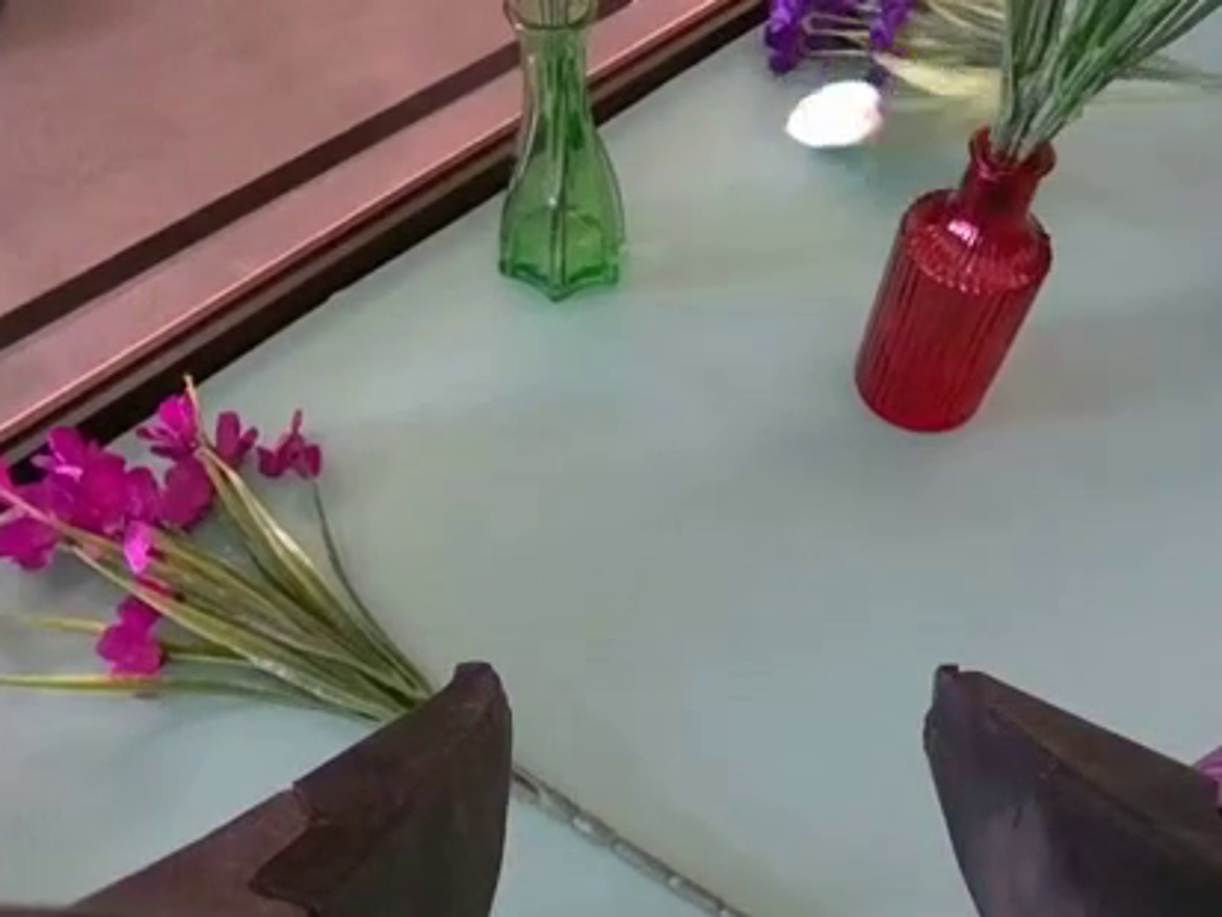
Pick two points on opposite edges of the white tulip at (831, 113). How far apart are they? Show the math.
Real span ~ 5.0 cm
Opposite edges: (791, 113), (880, 113)
Span in the image = 880 - 791 = 89 px
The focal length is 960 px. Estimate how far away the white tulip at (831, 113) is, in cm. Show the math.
Distance from the camera = focal length * real span / span in the image = 960 * 5.0 / 89 = 53.9 cm
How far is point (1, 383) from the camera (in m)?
1.528
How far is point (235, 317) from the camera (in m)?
0.431
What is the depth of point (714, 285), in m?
0.467
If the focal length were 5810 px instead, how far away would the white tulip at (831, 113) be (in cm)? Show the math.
Distance from the camera = focal length * real span / span in the image = 5810 * 5.0 / 89 = 326.4 cm
